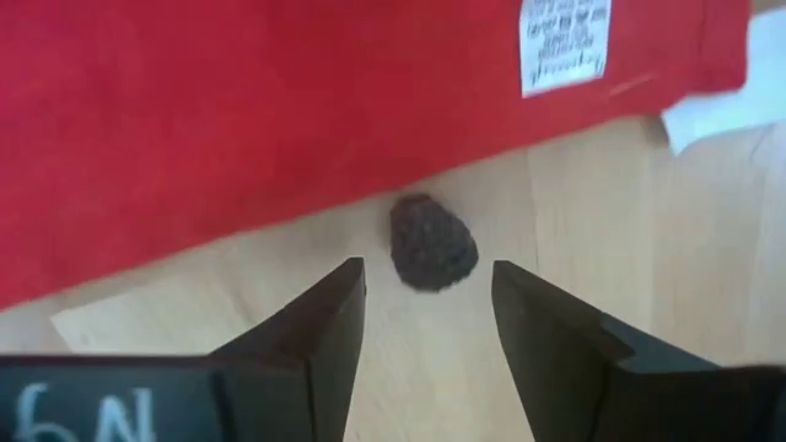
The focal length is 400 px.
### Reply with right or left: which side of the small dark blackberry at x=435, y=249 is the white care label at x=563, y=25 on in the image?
Right

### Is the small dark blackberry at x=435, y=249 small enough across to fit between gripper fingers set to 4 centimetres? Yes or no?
Yes

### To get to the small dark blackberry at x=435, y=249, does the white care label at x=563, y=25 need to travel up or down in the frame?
Down

